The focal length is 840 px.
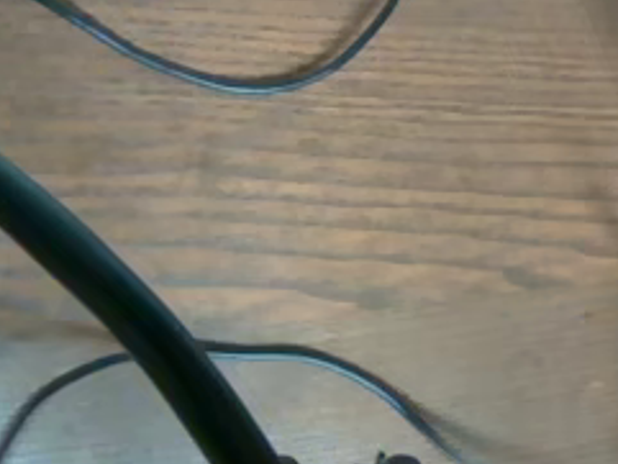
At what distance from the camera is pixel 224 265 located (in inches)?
14.47

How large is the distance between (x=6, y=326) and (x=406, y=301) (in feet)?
0.579

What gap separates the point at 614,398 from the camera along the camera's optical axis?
0.434m

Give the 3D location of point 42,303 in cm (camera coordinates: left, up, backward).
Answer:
(10.7, -2.9, -34.3)

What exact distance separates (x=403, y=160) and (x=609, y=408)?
0.173 m

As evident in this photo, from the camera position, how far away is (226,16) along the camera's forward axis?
0.372 metres

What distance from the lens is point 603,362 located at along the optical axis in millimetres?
433

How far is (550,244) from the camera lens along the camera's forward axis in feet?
1.390

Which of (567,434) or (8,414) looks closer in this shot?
(8,414)

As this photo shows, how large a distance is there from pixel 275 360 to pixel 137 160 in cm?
10.6

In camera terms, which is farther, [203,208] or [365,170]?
[365,170]

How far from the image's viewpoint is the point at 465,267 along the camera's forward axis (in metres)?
0.407

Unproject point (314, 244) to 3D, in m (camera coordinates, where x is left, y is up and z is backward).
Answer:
(-0.003, -0.006, -0.381)

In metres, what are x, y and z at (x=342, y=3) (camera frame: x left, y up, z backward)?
(-0.016, 0.108, -0.391)

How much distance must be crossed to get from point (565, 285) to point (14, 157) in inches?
10.71

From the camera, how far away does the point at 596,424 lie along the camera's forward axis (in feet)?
1.409

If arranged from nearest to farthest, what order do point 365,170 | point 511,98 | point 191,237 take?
point 191,237
point 365,170
point 511,98

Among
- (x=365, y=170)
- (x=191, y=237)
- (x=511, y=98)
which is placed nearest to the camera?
(x=191, y=237)

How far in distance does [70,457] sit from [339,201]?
0.159 metres

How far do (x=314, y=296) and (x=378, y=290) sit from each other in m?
0.032

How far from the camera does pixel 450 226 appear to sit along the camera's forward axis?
0.405 m

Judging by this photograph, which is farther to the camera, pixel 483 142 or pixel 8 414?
pixel 483 142

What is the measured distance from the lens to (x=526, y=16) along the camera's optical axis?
1.394 feet
